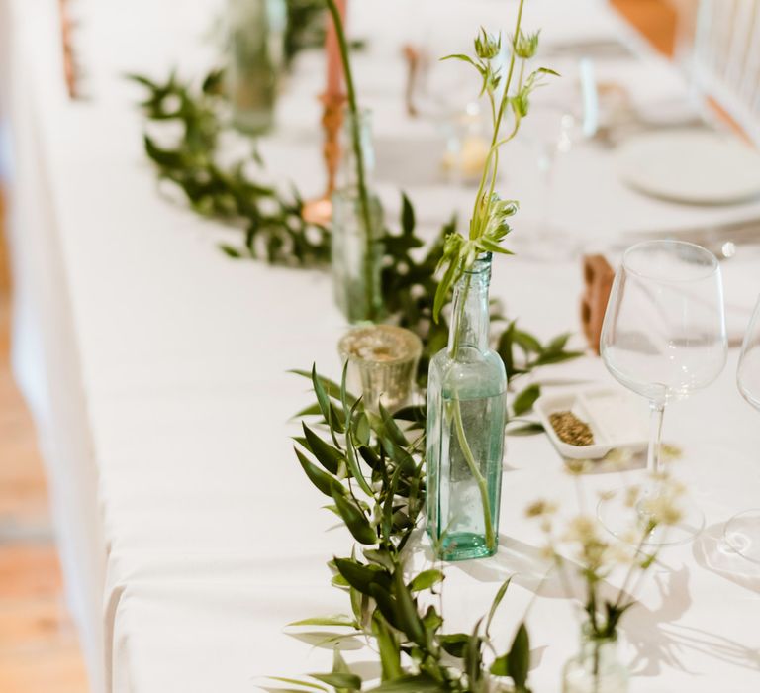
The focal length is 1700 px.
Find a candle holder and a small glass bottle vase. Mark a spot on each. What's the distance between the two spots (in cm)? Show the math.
Candle holder: pixel (330, 157), depth ≈ 164.4 cm
Small glass bottle vase: pixel (465, 429), depth ≈ 112.2 cm
Offset in the image plane ≈ 25.9 cm
Depth offset = 164.4 - 112.2 = 52.2 cm
Straight-line distance = √(offset in the image plane² + depth offset²) = √(25.9² + 52.2²) = 58.3 cm
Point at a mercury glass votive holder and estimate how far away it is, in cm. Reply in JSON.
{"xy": [381, 363], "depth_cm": 126.5}
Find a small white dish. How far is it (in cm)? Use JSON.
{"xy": [602, 421], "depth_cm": 127.4}
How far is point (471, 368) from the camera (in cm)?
111.0
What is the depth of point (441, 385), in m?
1.108
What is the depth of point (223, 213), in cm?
165.2
